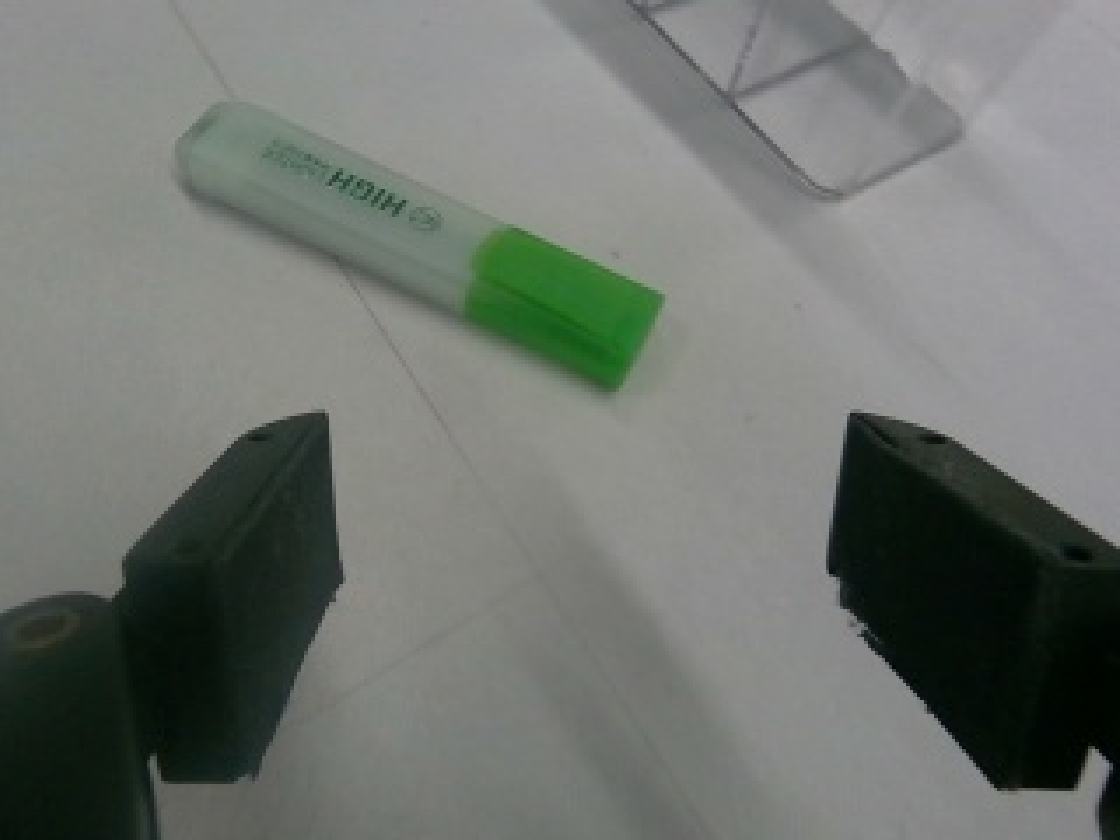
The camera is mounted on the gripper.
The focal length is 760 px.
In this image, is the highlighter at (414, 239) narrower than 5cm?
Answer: Yes.
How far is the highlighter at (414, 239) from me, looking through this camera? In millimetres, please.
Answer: The depth is 172mm.
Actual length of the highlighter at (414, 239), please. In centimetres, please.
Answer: 11.8cm end to end.
